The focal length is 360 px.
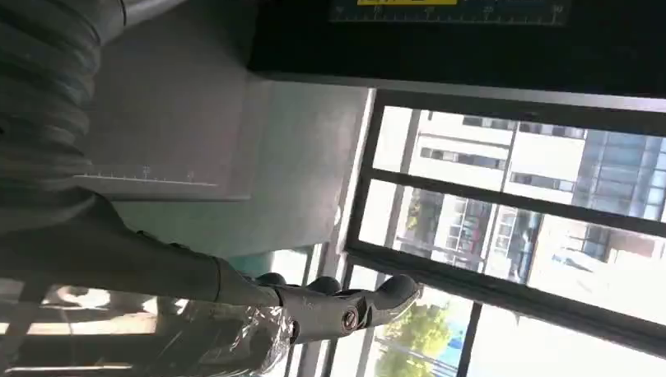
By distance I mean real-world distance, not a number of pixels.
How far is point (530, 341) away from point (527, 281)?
34.3 cm

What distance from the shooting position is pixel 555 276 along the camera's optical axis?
2.082m

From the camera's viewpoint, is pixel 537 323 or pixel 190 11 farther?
pixel 537 323

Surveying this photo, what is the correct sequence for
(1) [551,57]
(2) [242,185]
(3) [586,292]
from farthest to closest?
(3) [586,292]
(2) [242,185]
(1) [551,57]

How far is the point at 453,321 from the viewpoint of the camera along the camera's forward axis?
7.367 feet

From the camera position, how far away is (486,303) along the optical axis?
2139 mm

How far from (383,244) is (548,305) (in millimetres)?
1046

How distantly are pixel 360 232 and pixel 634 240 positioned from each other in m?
1.574

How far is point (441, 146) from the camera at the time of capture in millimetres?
2423

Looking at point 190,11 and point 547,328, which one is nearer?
point 190,11

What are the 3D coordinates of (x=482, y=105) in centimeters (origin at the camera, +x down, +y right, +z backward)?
(-50.4, 91.3, -218.6)

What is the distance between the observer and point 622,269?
1.961m

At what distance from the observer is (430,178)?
2.428 m

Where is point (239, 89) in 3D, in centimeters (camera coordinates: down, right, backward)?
(-10.5, -9.9, -37.6)

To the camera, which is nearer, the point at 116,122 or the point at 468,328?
the point at 116,122

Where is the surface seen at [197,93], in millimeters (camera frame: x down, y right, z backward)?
(-87, -125, -325)

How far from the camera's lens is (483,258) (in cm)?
224.4

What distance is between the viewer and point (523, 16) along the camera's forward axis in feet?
0.871

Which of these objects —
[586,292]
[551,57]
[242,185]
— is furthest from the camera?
[586,292]

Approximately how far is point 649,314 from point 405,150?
163.4 centimetres

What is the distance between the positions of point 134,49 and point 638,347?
8.396 ft

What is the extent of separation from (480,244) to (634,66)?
86.35 inches

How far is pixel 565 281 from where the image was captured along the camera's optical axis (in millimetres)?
2060
